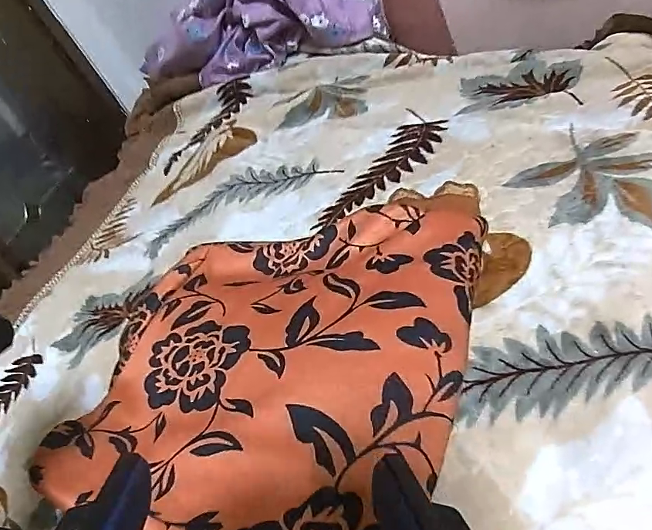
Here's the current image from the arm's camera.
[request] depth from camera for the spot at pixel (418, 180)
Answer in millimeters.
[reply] Estimated at 447mm.
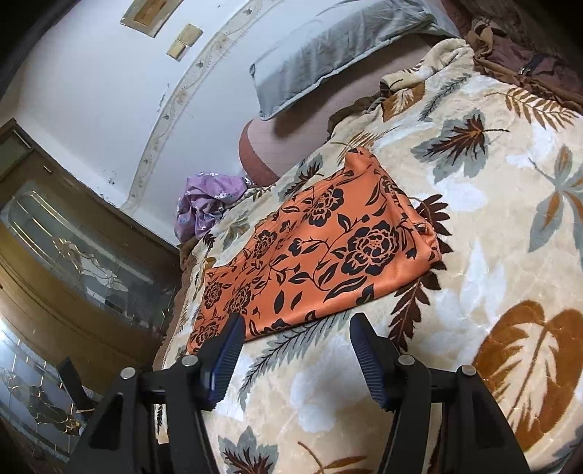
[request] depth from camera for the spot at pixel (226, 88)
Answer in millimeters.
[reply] Estimated at 673mm.
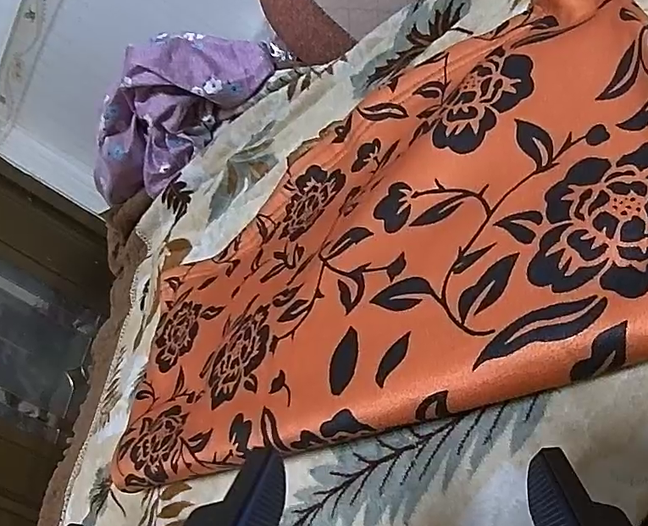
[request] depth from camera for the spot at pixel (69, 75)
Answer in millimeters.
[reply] Estimated at 1055mm.
